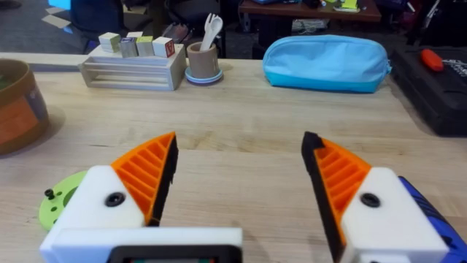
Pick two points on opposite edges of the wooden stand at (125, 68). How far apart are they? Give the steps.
Actual size ≈ 20.4 cm
Endpoints: (79, 69), (185, 67)
Size in the image = sqrt((185 - 79)^2 + (69 - 67)^2) = 106 px
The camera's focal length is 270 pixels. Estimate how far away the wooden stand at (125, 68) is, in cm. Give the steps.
Depth = focal length * actual size / size in the image = 270 * 20.4 / 106 = 52.0 cm
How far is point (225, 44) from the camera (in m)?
2.932
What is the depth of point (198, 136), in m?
0.428
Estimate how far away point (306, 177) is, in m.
0.364
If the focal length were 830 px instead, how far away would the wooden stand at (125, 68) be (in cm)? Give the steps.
Depth = focal length * actual size / size in the image = 830 * 20.4 / 106 = 159.7 cm
